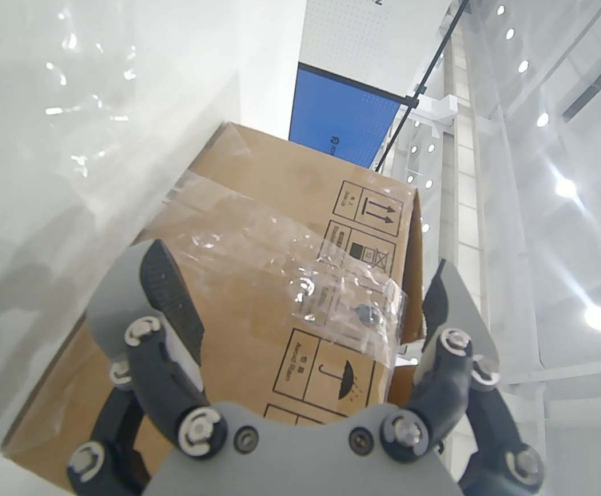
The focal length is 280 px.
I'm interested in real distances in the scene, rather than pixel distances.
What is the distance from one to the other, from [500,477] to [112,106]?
0.18m

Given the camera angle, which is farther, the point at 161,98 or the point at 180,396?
the point at 161,98

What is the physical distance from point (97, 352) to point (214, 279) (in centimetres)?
6.5

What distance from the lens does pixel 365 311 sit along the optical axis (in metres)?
0.16

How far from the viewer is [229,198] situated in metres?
0.18

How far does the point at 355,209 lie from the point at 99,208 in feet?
0.49

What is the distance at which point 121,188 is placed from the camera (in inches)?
5.35

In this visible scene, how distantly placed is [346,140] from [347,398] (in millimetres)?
2760

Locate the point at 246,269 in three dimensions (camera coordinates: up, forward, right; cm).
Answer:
(-1.2, 15.8, -3.1)

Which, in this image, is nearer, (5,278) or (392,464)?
(392,464)

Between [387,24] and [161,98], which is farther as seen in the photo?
[387,24]

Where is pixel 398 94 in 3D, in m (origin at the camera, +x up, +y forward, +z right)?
(1.227, 2.136, 0.777)

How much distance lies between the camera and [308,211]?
0.19 meters

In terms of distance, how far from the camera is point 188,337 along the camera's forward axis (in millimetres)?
95

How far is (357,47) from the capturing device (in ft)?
6.44

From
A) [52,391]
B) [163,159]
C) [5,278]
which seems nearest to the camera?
[5,278]

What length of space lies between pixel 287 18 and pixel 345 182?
19.7 cm

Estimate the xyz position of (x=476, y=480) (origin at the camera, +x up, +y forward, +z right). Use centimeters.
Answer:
(-5.8, 6.3, 4.3)

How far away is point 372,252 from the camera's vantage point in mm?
179

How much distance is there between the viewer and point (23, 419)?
0.368 ft

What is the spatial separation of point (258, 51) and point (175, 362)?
25.5 cm

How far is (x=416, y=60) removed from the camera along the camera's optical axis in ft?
6.27

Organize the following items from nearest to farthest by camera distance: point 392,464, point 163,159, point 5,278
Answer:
point 392,464 → point 5,278 → point 163,159
